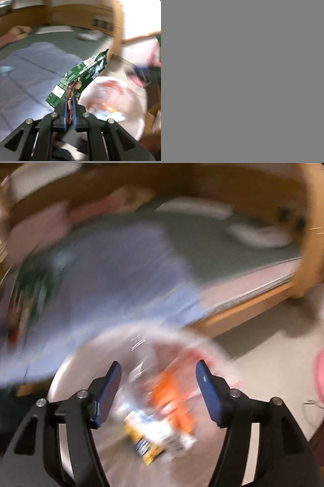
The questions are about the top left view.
From where the picture was taken, the blanket seen at (20,73) is about 35.3 centimeters away.
The nearer to the camera, of the wafer packet seen at (79,76) and the bed seen at (59,38), is the wafer packet.
Depth comparison of point (105,94) and point (68,78): the farther is point (105,94).
